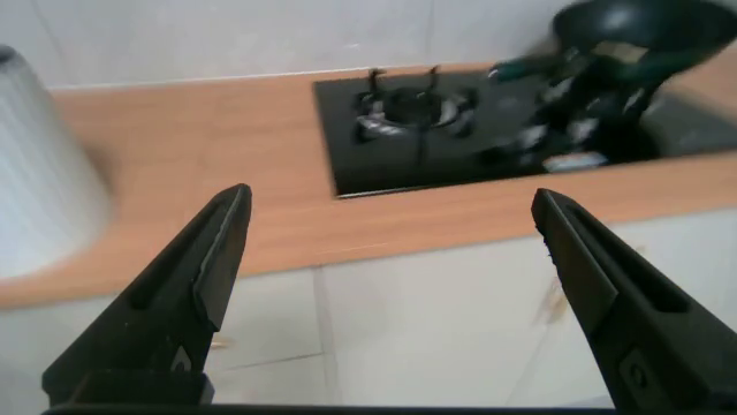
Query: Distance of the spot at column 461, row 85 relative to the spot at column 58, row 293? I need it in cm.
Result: Around 67.7 cm
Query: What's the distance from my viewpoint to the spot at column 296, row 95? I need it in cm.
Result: Around 73.9 cm
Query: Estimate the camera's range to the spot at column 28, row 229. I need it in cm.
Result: Around 36.8 cm
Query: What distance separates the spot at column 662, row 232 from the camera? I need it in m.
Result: Around 0.499 m
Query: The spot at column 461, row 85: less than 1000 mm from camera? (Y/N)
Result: Y
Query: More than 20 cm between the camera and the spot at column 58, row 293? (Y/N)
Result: Y
